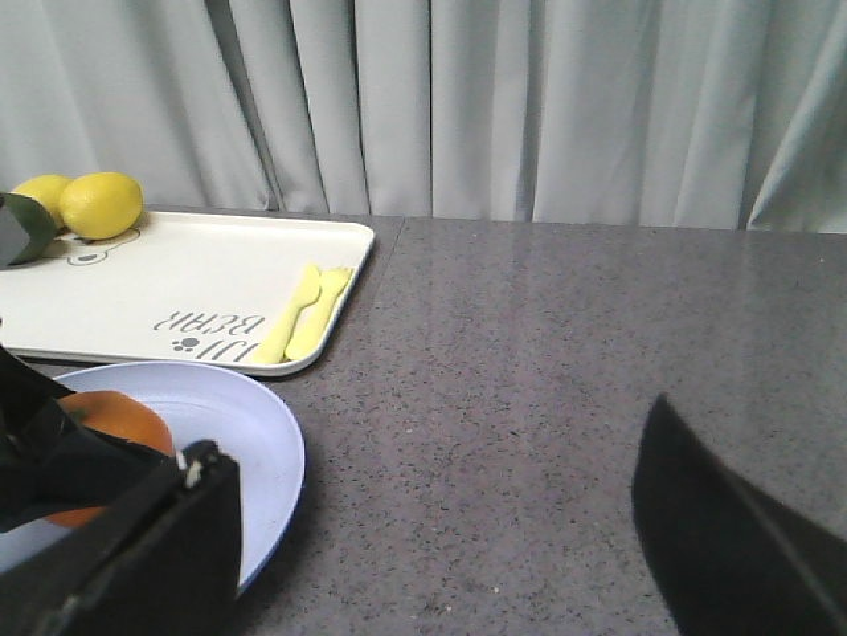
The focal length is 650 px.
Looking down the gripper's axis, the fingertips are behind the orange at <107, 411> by 20 centimeters.
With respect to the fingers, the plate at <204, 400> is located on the left.
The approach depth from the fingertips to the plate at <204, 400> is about 27 centimeters.
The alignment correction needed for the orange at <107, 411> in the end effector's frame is 17 centimeters to the left and 10 centimeters down.
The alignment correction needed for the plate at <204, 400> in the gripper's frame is 14 centimeters to the left and 14 centimeters down.
